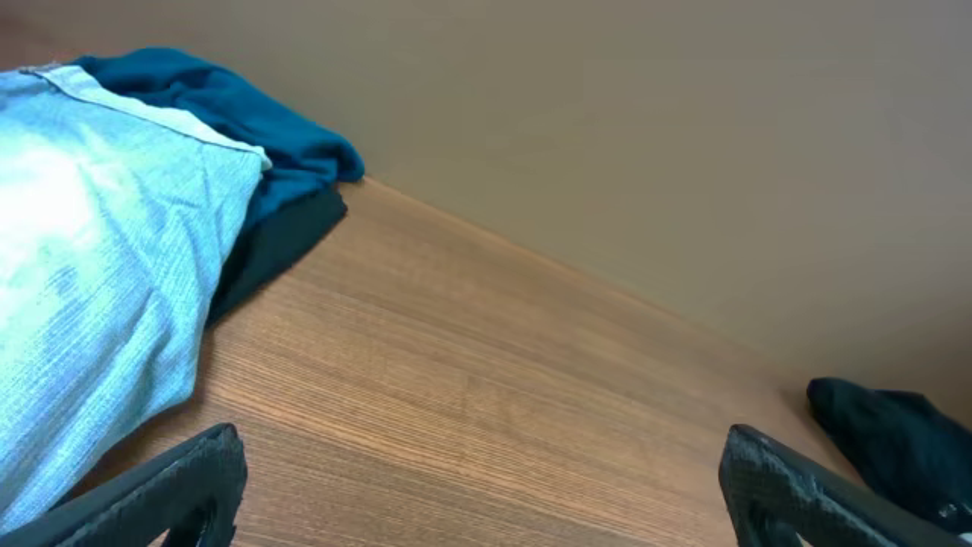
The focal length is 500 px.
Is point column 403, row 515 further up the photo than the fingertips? No
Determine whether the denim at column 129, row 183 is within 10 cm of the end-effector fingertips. No
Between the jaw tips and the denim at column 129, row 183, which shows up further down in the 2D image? The jaw tips
